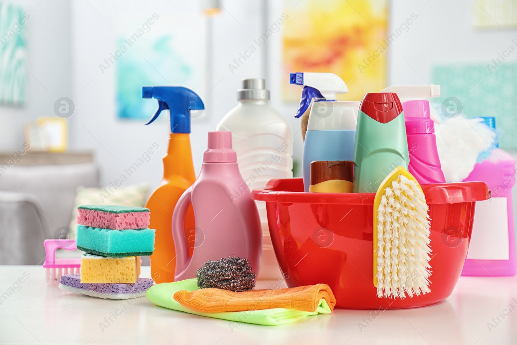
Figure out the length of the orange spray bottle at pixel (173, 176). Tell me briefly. close to 28.7 cm
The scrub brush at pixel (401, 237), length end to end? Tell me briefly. 15.5 cm end to end.
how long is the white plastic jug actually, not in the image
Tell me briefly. I'd put the white plastic jug at 30.6 cm.
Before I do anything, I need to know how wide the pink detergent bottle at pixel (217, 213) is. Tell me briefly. 11.7 cm or so.
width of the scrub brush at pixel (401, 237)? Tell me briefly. 6.5 cm or so.
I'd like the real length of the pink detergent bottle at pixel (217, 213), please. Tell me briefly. Approximately 20.5 cm.
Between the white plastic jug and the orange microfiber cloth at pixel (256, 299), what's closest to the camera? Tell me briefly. The nearer one is the orange microfiber cloth.
